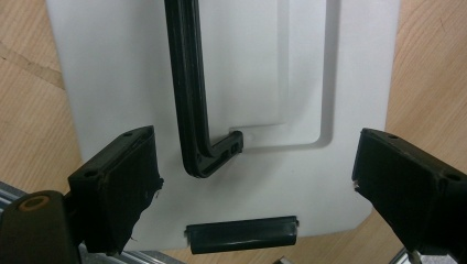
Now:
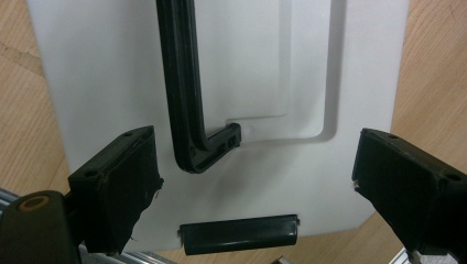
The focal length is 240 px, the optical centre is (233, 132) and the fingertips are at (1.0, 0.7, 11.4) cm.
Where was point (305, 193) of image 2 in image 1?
[304, 195]
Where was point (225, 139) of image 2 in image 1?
[229, 146]
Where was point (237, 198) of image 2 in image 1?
[240, 200]
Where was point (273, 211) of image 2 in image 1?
[274, 213]
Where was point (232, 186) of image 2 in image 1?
[236, 189]
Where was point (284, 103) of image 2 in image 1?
[283, 112]
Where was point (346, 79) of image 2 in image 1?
[341, 89]
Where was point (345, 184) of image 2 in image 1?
[342, 186]
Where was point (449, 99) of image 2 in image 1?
[442, 106]
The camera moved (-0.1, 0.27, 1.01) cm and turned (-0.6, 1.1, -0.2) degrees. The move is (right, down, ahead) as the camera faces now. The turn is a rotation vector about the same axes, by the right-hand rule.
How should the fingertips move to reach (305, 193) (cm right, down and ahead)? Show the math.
Same point in image 1: (304, 195)
Lens distortion: small
Corrected for the turn = (304, 195) rotated by (0.6, -1.1, 0.2) degrees = (299, 192)
Shift in x = 299 - 305 = -6 px, too small to triangulate
Depth by eye ≈ 14.3 cm
Right of the camera = (x - centre x) · depth / focal length = (305 - 233) · 14.3 / 240 = 4.3 cm
Down from the camera = (y - centre y) · depth / focal length = (193 - 132) · 14.3 / 240 = 3.6 cm
From the fingertips = (right, down, depth) - fingertips = (4.3, 3.6, 14.3) - (1.0, 0.7, 11.4) = (3.3, 2.9, 2.9) cm
Between the fingers? no
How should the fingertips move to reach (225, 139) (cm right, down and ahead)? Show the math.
Same point in image 1: (229, 146)
Lens distortion: small
Corrected for the turn = (229, 146) rotated by (0.6, -1.1, 0.2) degrees = (224, 143)
Shift in y = 143 - 139 = 4 px, too small to triangulate
Depth by eye ≈ 11.4 cm
Right of the camera = (x - centre x) · depth / focal length = (225 - 233) · 11.4 / 240 = -0.4 cm
Down from the camera = (y - centre y) · depth / focal length = (139 - 132) · 11.4 / 240 = 0.3 cm
From the fingertips = (right, down, depth) - fingertips = (-0.4, 0.3, 11.4) - (1.0, 0.7, 11.4) = (-1.4, -0.4, 0.0) cm
Between the fingers? yes
